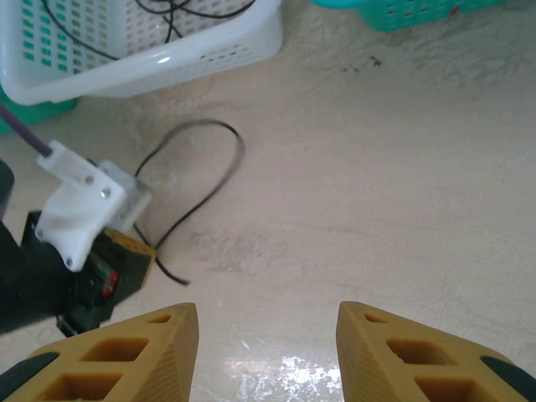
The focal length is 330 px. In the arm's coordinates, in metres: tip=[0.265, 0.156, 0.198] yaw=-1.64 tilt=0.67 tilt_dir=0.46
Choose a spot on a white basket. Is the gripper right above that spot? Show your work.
White basket: pixel (43, 67)
Going straight down, the gripper lands at: (356, 261)
Gap right in the picture ≈ -0.257 m
Gap up in the picture ≈ 0.171 m
Picture right, in the arm's axes = (cos(yaw), sin(yaw)) = (cos(-1.64), sin(-1.64)) = (-0.069, -0.998)
Picture up, in the arm's axes = (-sin(yaw), cos(yaw)) = (0.998, -0.069)
Move = gap right · picture right + gap up · picture up = -0.257 · (-0.069, -0.998) + 0.171 · (0.998, -0.069) = (0.188, 0.245) m
Target = tip + move = (0.265, 0.156) + (0.188, 0.245) = (0.453, 0.401) m
Distance to move = √(0.188² + 0.245²) = 0.309 m
Lined up (within 0.02 m)? 0.309 ≥ 0.02, so no
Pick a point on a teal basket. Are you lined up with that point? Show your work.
Teal basket: pixel (382, 14)
Going straight down, the gripper lands at: (356, 261)
Gap right in the picture ≈ 0.029 m
Gap up in the picture ≈ 0.171 m
Picture right, in the arm's axes = (cos(yaw), sin(yaw)) = (cos(-1.64), sin(-1.64)) = (-0.069, -0.998)
Picture up, in the arm's axes = (-sin(yaw), cos(yaw)) = (0.998, -0.069)
Move = gap right · picture right + gap up · picture up = 0.029 · (-0.069, -0.998) + 0.171 · (0.998, -0.069) = (0.169, -0.041) m
Target = tip + move = (0.265, 0.156) + (0.169, -0.041) = (0.434, 0.115) m
Distance to move = √(0.169² + (-0.041)²) = 0.174 m
Lined up (within 0.02 m)? 0.174 ≥ 0.02, so no
